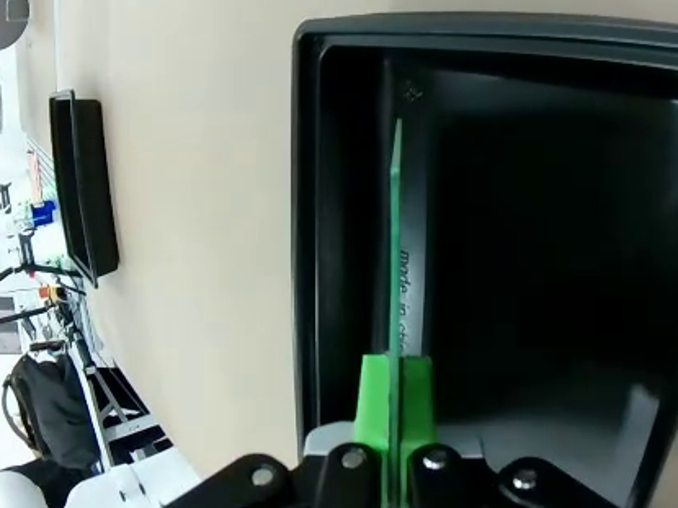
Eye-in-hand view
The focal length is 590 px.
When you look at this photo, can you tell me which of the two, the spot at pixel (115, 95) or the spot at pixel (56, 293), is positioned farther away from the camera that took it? It would be the spot at pixel (56, 293).
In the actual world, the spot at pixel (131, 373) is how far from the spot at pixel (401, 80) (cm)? It's about 54.7 centimetres.
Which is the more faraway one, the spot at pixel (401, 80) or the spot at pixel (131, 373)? The spot at pixel (131, 373) is deeper.
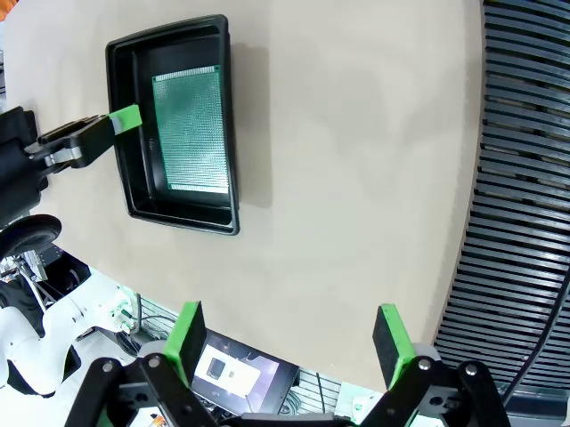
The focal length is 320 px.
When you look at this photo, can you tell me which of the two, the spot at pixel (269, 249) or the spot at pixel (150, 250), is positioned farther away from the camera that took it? It would be the spot at pixel (150, 250).
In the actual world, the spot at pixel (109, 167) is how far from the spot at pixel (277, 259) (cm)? It's about 27.5 centimetres.
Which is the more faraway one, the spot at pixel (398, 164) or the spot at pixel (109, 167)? The spot at pixel (109, 167) is deeper.
